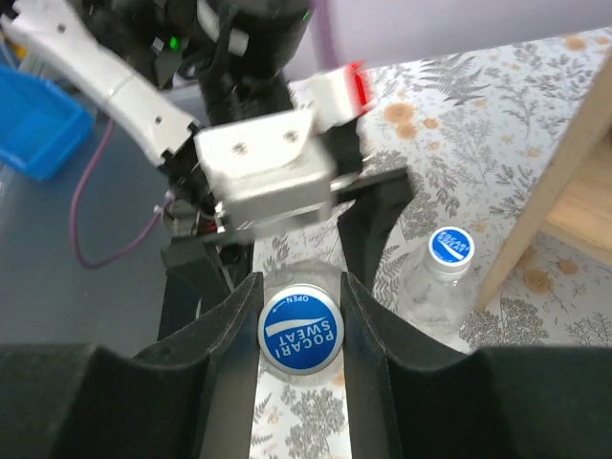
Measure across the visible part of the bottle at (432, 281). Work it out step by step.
Physical span: about 6.0 cm
Edges: (401, 274), (476, 293)
Span in pixels = sqrt((476 - 401)^2 + (293 - 274)^2) = 77 px
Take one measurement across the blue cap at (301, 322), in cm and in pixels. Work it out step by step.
Physical span: about 2.9 cm
Edges: (301, 284), (301, 374)
Span in pixels = 374 - 284 = 90 px
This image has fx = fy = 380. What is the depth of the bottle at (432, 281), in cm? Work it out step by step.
Distance from the camera = focal length * physical span / span in pixels = 380 * 6.0 / 77 = 29.6 cm
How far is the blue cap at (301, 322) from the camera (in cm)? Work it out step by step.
Distance from the camera = focal length * physical span / span in pixels = 380 * 2.9 / 90 = 12.2 cm
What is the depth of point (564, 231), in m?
0.24
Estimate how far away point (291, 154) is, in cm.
13.9
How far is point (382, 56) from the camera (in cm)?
69.6
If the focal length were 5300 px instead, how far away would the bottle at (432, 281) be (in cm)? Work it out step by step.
Distance from the camera = focal length * physical span / span in pixels = 5300 * 6.0 / 77 = 413.0 cm
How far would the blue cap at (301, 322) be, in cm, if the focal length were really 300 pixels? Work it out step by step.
Distance from the camera = focal length * physical span / span in pixels = 300 * 2.9 / 90 = 9.7 cm
